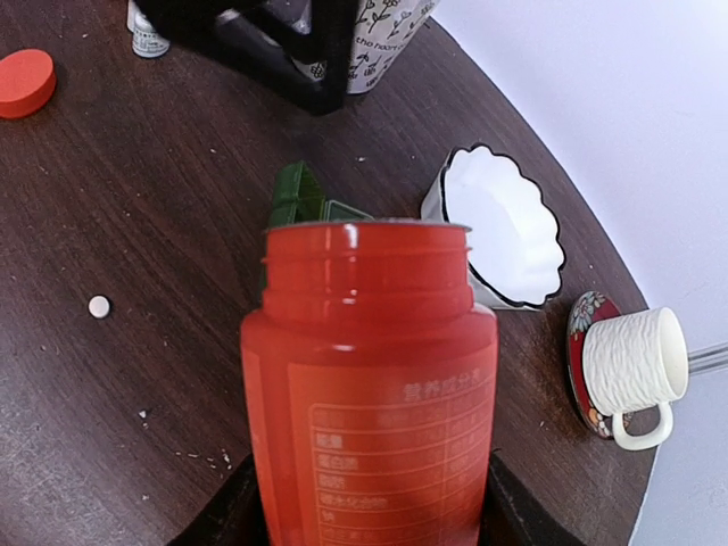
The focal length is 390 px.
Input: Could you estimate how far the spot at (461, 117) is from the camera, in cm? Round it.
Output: 38 cm.
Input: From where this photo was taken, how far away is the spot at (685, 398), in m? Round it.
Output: 0.47 m.
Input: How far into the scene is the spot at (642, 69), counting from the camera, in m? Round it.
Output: 0.35 m.
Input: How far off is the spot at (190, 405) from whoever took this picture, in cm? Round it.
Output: 18 cm.
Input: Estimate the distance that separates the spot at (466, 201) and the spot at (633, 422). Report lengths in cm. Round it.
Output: 34 cm.
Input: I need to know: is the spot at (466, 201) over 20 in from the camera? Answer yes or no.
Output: No.
